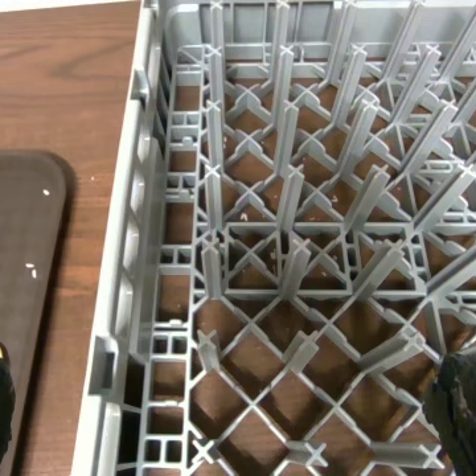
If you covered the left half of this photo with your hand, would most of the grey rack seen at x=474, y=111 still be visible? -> yes
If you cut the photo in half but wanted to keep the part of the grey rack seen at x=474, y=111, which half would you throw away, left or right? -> left
